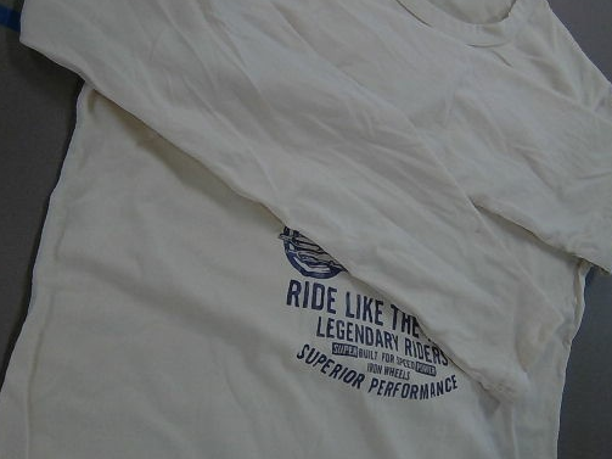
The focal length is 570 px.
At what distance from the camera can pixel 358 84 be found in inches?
15.31

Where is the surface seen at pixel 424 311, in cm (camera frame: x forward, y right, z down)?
(38.9, 8.2, 5.7)

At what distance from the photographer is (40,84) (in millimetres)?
296

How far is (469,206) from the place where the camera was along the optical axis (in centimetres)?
42.4

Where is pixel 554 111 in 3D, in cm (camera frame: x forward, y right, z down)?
(48.4, 21.6, -10.3)

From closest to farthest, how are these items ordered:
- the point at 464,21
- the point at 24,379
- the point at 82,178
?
the point at 24,379 → the point at 82,178 → the point at 464,21

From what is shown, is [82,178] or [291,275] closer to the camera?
[82,178]

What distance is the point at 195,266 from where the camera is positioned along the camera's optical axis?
1.040 ft

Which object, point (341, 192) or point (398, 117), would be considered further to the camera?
point (398, 117)

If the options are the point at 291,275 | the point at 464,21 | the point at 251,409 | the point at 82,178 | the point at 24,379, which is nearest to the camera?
the point at 24,379

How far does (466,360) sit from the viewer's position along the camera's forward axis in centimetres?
40.0

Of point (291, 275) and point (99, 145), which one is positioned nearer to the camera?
point (99, 145)

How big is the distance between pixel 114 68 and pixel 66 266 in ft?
0.348

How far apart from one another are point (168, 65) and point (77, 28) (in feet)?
0.158

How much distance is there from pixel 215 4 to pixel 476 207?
0.235m

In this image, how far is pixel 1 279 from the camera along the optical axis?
277 millimetres

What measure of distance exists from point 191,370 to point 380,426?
13.2cm

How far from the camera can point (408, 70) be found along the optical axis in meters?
0.413

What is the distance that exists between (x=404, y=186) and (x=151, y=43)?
7.41 inches

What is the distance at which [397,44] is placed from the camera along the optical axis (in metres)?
0.411

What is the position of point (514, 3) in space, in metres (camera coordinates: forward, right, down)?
(0.479, 0.177, -0.193)

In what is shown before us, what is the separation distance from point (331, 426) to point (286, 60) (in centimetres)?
23.2

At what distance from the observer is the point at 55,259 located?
0.931 ft
